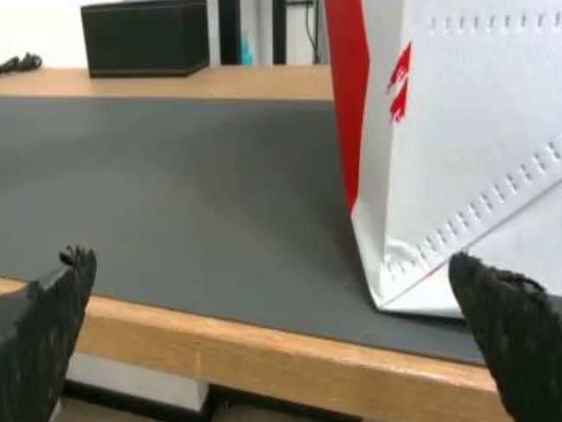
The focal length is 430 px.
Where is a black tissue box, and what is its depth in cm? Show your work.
Pixel: (152, 37)
Edges: (85, 42), (207, 35)
Size in the image = √((207 - 85)² + (42 - 35)²) = 122 px
Physical size ≈ 22.3 cm
Depth = focal length × physical size / size in the image = 430 × 22.3 / 122 = 78.6 cm
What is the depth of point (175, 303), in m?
0.241
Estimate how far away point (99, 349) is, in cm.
25.5
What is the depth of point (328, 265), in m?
0.258
